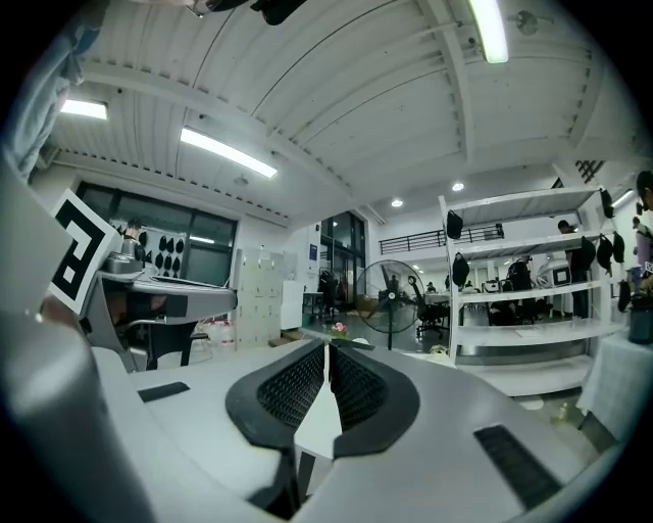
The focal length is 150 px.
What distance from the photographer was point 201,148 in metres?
1.452

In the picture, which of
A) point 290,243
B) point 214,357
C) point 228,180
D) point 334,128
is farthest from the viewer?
point 290,243

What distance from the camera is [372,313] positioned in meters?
1.540

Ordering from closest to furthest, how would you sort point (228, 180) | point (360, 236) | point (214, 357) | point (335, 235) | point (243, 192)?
point (214, 357) → point (228, 180) → point (243, 192) → point (335, 235) → point (360, 236)

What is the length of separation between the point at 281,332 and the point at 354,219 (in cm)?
591.2

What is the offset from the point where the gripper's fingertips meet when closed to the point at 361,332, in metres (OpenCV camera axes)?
(0.675, 1.277, 2.742)

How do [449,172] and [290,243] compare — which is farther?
[290,243]

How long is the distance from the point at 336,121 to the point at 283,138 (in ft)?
2.169

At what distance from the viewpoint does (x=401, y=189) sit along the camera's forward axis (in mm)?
2100

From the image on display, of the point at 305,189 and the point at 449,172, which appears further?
the point at 305,189

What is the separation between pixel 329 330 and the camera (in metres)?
3.045

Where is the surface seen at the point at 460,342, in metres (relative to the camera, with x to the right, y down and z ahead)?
(1.134, 0.665, 0.987)

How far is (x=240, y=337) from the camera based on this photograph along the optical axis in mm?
2317

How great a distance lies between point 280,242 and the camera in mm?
3647

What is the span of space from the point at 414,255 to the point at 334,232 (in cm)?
403.8

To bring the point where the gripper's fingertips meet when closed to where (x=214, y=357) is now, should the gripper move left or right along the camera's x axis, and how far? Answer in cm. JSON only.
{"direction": "left", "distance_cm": 168.5}

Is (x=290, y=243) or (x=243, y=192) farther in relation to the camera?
(x=290, y=243)

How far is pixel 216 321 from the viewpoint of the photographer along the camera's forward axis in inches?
88.20

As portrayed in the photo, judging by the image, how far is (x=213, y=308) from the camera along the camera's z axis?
0.420ft

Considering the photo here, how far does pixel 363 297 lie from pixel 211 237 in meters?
3.147

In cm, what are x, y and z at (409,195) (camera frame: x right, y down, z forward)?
(351.6, -296.2, 583.9)

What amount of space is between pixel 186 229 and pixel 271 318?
246.1cm

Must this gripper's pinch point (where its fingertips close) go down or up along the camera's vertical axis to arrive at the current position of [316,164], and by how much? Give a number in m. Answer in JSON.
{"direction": "up", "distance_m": 1.467}

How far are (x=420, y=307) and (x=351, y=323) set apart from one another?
242.3 centimetres

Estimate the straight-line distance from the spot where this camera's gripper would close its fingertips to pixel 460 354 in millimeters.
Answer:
2267

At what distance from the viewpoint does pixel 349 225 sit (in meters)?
6.721

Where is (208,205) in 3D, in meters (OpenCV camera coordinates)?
(-2.328, -1.153, 2.474)
